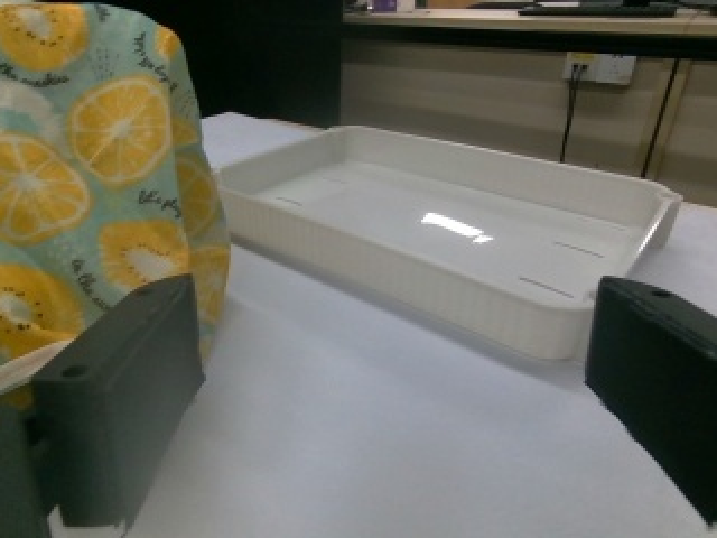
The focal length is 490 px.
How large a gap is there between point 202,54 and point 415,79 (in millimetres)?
709

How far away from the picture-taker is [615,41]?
1.016 meters

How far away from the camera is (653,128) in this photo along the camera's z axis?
133.0 centimetres

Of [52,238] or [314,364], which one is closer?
[52,238]

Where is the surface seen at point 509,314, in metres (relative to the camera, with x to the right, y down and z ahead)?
(0.076, 0.023, 0.247)

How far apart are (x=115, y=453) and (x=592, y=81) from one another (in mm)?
1576

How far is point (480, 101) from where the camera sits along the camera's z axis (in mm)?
1577

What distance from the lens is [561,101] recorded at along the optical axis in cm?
144.1

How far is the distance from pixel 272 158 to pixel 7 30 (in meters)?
0.264

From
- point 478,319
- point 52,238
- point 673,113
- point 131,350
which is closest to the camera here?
point 131,350

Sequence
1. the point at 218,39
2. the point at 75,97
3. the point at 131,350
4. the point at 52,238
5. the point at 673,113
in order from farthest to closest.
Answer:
the point at 218,39 → the point at 673,113 → the point at 75,97 → the point at 52,238 → the point at 131,350

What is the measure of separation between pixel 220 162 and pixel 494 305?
39.0 cm

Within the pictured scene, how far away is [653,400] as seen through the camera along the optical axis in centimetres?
8.0

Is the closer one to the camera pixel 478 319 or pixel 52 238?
pixel 52 238

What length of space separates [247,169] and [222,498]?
1.014 ft

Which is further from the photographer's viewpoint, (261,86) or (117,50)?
(261,86)

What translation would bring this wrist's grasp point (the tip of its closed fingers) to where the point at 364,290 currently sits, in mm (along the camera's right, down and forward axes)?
(-3, 7, 199)

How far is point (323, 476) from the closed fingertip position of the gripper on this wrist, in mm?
118

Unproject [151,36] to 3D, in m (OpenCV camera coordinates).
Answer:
(-0.100, -0.112, 0.232)

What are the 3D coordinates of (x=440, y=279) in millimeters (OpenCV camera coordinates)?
(44, 6, 266)

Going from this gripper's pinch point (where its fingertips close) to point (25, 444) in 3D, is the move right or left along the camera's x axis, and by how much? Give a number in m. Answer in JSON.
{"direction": "left", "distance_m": 0.045}

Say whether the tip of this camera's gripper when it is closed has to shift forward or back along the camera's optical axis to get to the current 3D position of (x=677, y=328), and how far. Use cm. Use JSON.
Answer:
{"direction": "back", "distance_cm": 3.7}

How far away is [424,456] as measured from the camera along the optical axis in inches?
8.08

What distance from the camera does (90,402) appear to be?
0.061 meters

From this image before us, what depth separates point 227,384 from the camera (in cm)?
24.6

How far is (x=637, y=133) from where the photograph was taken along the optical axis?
1.357m

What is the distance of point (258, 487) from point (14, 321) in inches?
4.26
